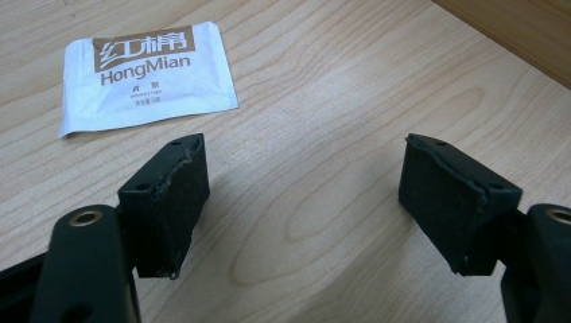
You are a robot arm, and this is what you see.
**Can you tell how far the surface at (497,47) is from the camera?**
134 mm

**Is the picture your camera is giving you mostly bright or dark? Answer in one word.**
Bright

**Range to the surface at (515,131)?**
115 mm

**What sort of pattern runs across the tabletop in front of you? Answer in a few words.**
Light, curving wood grain

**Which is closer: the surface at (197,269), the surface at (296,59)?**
The surface at (197,269)

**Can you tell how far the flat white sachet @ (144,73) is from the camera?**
119 mm

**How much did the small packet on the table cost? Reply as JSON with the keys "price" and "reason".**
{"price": null, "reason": "The price can't be told from this photo."}

